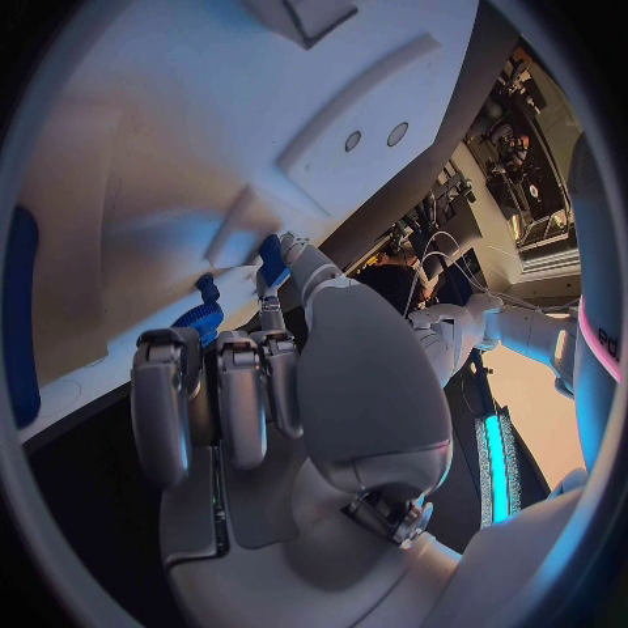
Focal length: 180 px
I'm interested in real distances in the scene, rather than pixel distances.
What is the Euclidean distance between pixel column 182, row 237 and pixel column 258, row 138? 5.5cm
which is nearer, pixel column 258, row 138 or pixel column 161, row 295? Pixel column 258, row 138
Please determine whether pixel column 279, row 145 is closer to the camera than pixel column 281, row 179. Yes
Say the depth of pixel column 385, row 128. 8.8cm
